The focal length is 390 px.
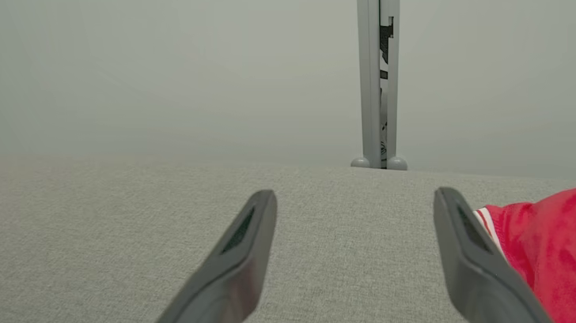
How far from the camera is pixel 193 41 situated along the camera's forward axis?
0.75 m

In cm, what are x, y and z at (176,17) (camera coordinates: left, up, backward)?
(19.7, 26.0, -74.3)

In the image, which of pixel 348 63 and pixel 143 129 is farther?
pixel 143 129

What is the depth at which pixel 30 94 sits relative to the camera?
926 mm

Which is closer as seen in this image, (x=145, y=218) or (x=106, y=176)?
(x=145, y=218)

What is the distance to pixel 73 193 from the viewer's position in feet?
1.57

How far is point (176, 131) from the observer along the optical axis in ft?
2.78

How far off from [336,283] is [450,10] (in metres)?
0.51

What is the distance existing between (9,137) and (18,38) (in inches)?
10.10

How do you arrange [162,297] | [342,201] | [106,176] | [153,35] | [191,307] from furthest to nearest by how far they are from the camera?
[153,35], [106,176], [342,201], [162,297], [191,307]

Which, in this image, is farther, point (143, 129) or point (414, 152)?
point (143, 129)

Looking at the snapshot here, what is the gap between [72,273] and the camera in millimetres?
339

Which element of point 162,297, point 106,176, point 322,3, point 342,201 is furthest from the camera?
point 322,3

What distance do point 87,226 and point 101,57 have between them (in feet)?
1.73

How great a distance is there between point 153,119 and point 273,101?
0.27m

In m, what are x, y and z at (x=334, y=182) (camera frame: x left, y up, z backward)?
(-0.051, -0.023, -0.430)

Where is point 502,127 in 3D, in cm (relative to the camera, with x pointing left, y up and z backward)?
(-37.5, 6.1, -63.9)

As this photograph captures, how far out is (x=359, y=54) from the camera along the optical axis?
0.67 meters

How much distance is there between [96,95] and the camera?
87.2cm

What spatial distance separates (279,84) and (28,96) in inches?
22.67

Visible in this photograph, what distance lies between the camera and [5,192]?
504mm

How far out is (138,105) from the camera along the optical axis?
2.788 ft

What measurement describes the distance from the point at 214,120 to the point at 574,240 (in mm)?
683
